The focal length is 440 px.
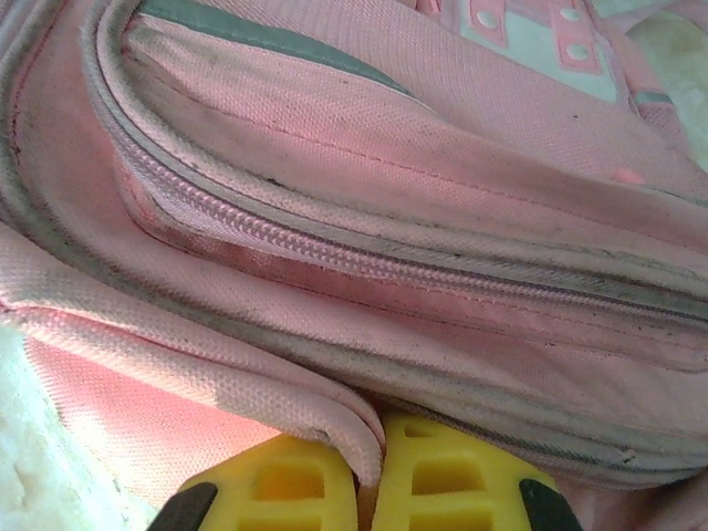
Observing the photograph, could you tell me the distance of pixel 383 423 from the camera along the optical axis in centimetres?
8.3

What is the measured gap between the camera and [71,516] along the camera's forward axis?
0.839 feet

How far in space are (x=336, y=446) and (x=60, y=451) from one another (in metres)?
0.27

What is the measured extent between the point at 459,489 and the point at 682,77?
1.436ft

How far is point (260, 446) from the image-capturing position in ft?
0.24

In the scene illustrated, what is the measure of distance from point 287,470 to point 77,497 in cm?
26.4

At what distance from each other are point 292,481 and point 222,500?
0.58 inches

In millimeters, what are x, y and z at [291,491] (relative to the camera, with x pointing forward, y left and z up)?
(71, 10, -36)

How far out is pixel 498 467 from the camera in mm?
67

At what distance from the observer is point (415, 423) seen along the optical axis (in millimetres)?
86

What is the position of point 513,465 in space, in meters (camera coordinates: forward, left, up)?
(0.068, -0.025, -0.031)

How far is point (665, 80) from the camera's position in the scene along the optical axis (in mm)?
360

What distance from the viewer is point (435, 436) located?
3.06 inches

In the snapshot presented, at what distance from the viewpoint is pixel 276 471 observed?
2.76 inches
